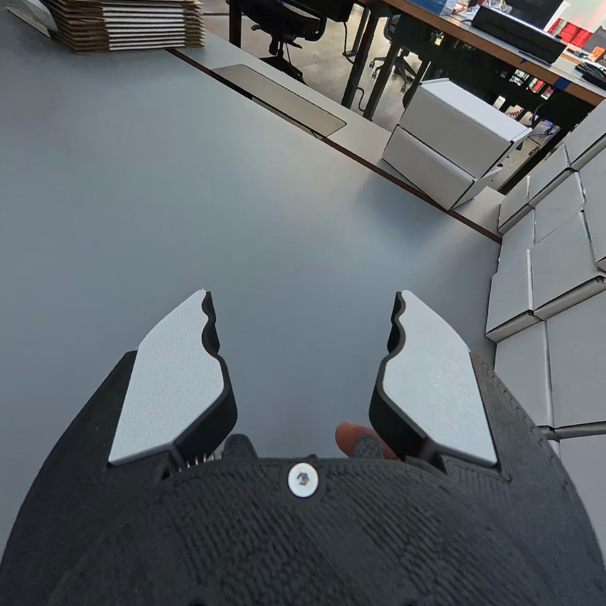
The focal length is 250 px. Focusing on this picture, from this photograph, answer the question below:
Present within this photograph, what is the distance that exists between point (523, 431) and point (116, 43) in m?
0.66

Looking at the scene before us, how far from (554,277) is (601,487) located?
6.79 inches

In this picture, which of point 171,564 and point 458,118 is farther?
point 458,118

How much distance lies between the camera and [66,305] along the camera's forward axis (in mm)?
190

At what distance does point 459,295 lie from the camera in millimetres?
307

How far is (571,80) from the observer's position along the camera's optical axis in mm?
1022

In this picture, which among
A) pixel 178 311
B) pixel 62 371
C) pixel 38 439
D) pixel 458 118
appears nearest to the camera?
pixel 178 311

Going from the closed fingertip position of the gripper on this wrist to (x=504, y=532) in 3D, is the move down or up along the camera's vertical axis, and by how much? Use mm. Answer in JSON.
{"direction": "down", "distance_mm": 49}

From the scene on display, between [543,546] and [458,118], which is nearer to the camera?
[543,546]

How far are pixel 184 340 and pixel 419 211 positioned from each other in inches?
15.66

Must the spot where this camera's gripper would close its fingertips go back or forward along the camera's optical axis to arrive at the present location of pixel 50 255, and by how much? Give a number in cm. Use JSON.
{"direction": "forward", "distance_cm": 6.3}

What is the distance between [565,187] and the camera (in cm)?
31.2

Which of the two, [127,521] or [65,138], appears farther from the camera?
[65,138]

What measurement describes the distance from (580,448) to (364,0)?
1.83m

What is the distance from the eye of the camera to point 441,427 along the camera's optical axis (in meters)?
0.06

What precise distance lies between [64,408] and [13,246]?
0.479 feet

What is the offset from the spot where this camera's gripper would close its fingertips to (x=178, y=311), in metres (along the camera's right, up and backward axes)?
(-0.052, -0.011, 0.040)

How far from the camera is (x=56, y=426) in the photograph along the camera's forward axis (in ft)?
0.50

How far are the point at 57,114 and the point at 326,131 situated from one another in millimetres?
373

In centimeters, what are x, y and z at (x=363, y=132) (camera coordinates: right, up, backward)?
(11.5, 32.8, -48.8)

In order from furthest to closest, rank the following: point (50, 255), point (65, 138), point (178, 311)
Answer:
point (65, 138), point (50, 255), point (178, 311)

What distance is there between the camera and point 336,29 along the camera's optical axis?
12.424ft

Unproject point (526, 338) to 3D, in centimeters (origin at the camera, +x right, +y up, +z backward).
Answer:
(20.9, -3.3, -23.8)

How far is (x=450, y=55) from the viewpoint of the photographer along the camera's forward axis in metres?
1.22

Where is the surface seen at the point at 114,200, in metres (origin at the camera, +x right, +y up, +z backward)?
(-0.188, 0.102, -0.253)

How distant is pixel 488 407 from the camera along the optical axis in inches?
2.67

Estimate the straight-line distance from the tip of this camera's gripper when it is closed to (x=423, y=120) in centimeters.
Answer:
39.4
